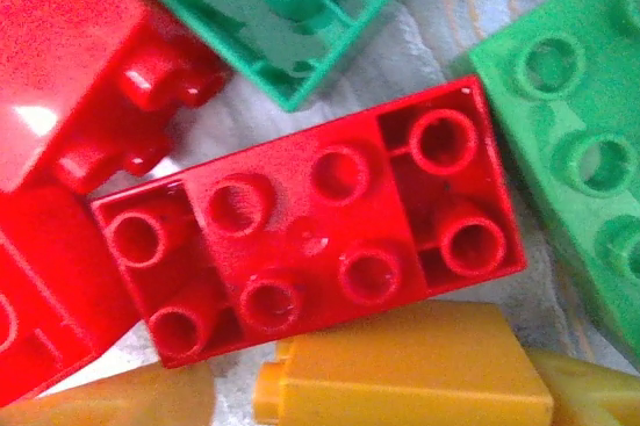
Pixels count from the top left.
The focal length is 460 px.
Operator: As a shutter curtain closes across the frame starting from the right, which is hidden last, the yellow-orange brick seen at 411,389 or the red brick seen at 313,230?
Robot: the red brick
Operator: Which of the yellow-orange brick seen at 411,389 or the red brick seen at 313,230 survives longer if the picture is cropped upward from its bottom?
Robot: the red brick
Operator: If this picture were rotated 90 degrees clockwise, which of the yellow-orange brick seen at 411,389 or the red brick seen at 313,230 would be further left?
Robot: the yellow-orange brick
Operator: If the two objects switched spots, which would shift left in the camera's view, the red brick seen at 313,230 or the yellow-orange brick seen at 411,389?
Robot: the yellow-orange brick
